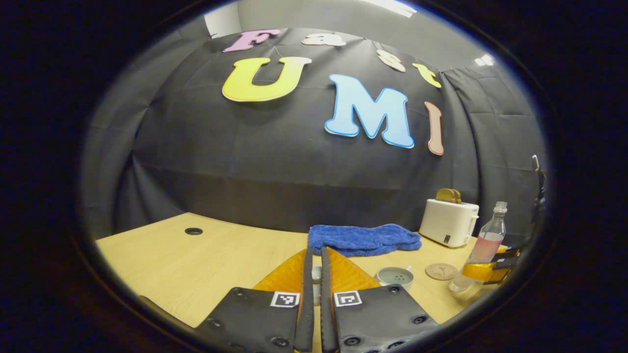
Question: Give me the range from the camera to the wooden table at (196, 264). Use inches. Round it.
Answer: Maybe 8 inches.

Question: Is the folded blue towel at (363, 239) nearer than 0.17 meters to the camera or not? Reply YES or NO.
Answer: NO

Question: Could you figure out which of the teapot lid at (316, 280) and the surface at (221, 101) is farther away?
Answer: I think the surface at (221, 101).

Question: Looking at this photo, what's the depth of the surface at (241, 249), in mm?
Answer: Looks like 325 millimeters.

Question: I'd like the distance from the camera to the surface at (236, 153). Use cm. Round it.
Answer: Roughly 48 centimeters.

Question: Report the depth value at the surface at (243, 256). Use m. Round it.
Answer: Around 0.29 meters.

